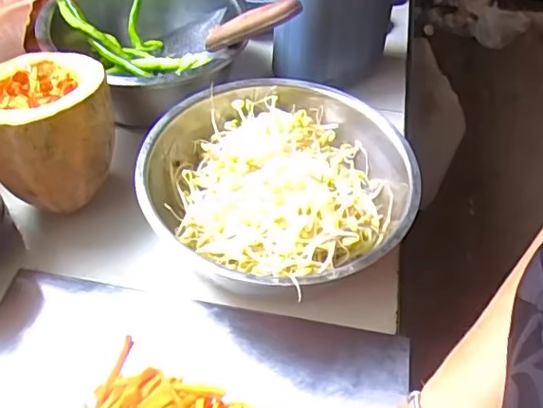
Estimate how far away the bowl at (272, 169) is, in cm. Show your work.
Edges: (133, 187), (421, 187)
True size ≈ 29.0 cm
Size in the image = 421 - 133 = 288 px
Focal length ≈ 560 px
Distance = focal length * true size / size in the image = 560 * 29.0 / 288 = 56.4 cm
